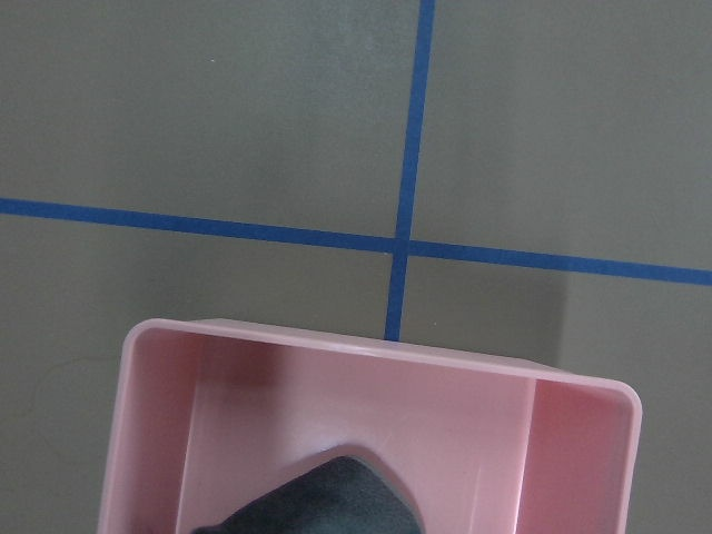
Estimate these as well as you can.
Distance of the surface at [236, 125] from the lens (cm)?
34.1 cm
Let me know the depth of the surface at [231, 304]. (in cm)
34.1 cm
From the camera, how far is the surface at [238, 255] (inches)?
13.4 in
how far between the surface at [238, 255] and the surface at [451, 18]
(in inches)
8.4 in
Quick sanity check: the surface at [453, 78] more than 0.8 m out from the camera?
No
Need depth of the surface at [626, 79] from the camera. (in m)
0.348 m
